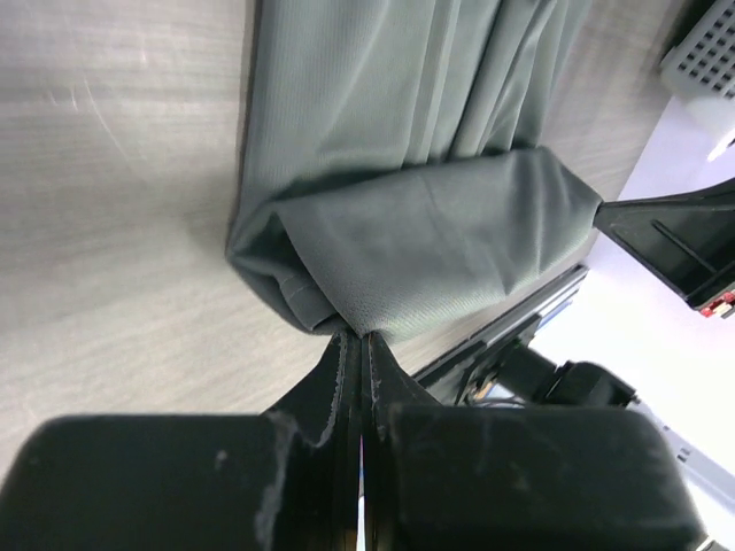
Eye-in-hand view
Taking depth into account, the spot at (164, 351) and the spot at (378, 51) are 143 mm apart.
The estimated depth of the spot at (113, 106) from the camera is 118 mm.
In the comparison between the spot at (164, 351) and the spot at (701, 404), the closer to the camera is the spot at (164, 351).
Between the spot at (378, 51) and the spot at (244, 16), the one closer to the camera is the spot at (244, 16).
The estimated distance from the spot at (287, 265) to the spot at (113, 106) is 79 mm.
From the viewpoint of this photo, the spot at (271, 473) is 31 mm away.
